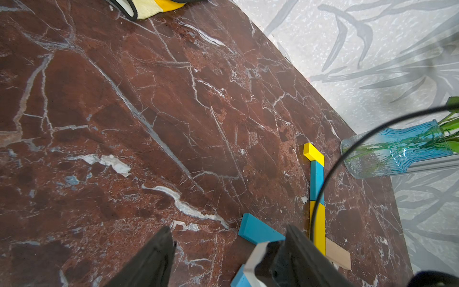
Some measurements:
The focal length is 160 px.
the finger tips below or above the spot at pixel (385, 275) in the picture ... above
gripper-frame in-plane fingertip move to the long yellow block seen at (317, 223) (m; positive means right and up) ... +0.176, -0.186
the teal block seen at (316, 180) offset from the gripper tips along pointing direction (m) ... 0.221
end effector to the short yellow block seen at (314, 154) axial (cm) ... 26.8
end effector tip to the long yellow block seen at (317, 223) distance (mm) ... 297
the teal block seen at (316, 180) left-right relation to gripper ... right
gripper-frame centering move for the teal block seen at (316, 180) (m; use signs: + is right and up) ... +0.198, -0.143
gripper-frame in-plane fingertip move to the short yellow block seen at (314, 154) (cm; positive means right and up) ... +20.5, -10.7
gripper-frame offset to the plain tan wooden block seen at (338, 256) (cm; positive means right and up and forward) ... +22.1, -24.6, +12.7
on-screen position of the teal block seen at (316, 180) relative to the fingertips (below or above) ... above
